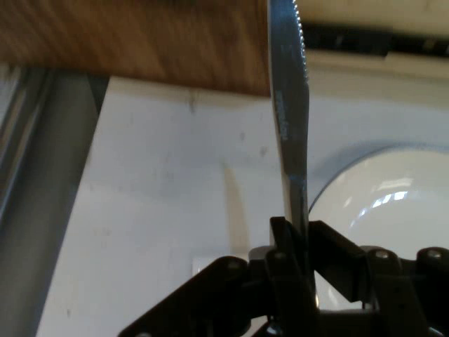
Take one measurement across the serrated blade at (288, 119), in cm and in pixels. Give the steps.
Real span: about 1.1 cm
Opposite edges: (276, 120), (307, 118)
Span in pixels = sqrt((307 - 276)^2 + (120 - 118)^2) = 31 px
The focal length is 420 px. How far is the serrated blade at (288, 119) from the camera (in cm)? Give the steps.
Distance = focal length * real span / span in pixels = 420 * 1.1 / 31 = 14.9 cm
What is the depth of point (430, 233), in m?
0.349
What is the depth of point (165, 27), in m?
0.372
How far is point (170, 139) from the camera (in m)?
0.432
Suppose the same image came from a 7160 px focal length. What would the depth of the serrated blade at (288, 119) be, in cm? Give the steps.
Distance = focal length * real span / span in pixels = 7160 * 1.1 / 31 = 254.1 cm
